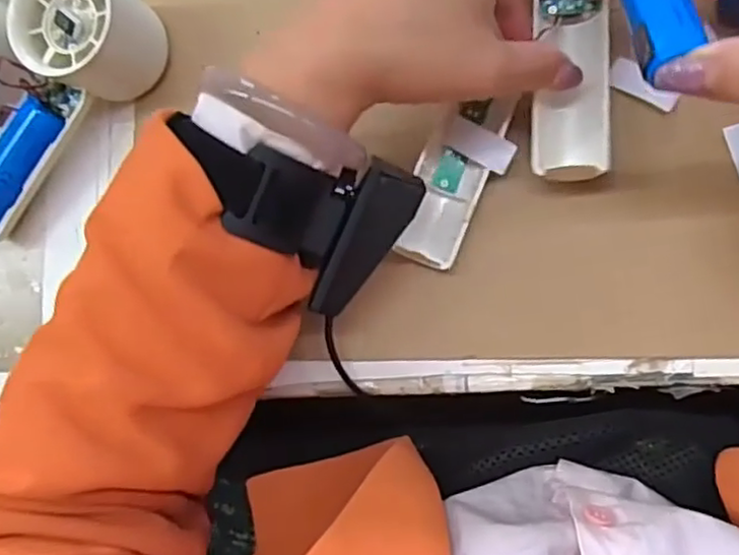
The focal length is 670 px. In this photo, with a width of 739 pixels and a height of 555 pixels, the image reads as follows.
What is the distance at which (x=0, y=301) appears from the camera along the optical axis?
0.381m

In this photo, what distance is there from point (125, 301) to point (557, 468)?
22.0 centimetres

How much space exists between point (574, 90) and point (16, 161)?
282 millimetres

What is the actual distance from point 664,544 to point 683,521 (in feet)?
0.050

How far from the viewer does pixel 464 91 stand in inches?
10.18

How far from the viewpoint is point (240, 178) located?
0.814 ft

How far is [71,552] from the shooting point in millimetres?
237

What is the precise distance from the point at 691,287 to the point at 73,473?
270mm

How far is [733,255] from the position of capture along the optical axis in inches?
11.82

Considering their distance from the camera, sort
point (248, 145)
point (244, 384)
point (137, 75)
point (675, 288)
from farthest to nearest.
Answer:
point (137, 75), point (675, 288), point (244, 384), point (248, 145)

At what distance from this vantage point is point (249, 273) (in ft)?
0.849

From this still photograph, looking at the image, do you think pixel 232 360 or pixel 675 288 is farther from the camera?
pixel 675 288

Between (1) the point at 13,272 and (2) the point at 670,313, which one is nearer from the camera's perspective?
(2) the point at 670,313

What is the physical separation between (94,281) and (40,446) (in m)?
0.063

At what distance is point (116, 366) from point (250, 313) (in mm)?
52

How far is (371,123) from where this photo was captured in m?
0.297

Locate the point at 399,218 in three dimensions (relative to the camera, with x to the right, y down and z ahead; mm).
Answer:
(13, -26, 290)

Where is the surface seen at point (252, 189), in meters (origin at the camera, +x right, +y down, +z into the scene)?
(-0.043, -0.032, 0.249)

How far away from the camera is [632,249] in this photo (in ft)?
1.011

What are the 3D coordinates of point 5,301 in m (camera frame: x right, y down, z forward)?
(-0.199, 0.013, 0.381)

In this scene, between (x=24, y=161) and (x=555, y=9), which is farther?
(x=24, y=161)

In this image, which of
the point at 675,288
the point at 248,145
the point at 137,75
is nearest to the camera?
the point at 248,145

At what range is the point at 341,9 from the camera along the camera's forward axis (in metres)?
0.255
